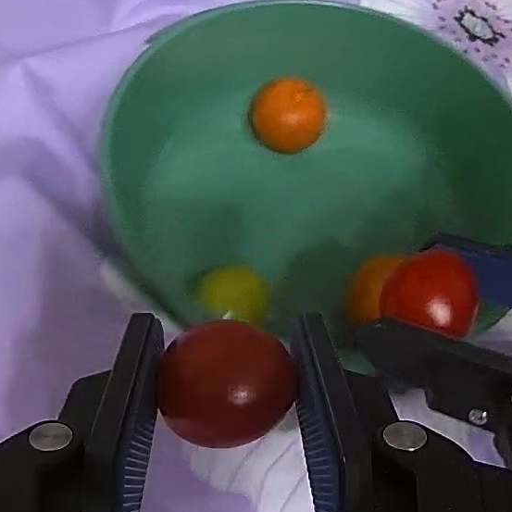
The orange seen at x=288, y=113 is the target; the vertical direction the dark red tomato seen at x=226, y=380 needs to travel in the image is up.
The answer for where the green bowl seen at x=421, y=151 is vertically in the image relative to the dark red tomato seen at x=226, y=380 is up.
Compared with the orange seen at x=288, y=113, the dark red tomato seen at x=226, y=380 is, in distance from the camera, closer.
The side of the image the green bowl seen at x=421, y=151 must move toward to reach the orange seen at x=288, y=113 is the left.
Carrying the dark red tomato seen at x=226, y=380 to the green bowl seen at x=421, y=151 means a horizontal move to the right in the frame.
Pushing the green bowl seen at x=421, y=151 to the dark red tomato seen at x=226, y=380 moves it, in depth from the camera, closer
